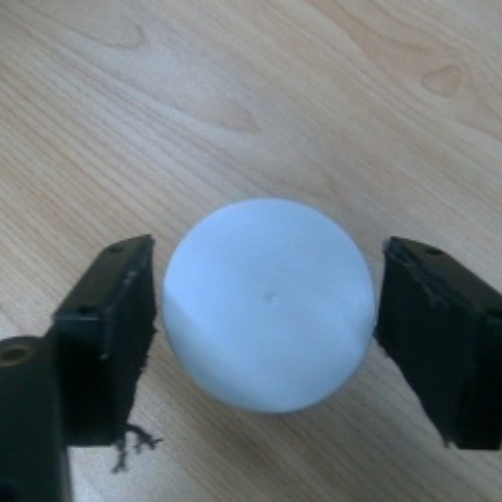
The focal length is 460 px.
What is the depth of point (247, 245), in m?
0.073
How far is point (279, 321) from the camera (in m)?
0.072
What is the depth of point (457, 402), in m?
0.071
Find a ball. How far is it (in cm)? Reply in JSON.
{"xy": [266, 346], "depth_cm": 7.1}
